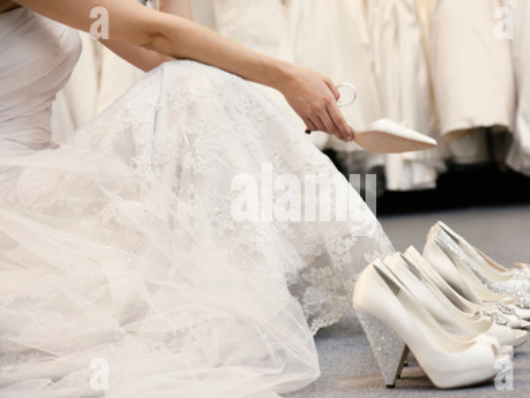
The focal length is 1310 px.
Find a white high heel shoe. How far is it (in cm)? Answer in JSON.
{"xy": [417, 335], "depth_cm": 172.2}
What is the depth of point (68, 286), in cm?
180.8
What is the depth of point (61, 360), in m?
1.728
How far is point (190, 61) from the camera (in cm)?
200.9
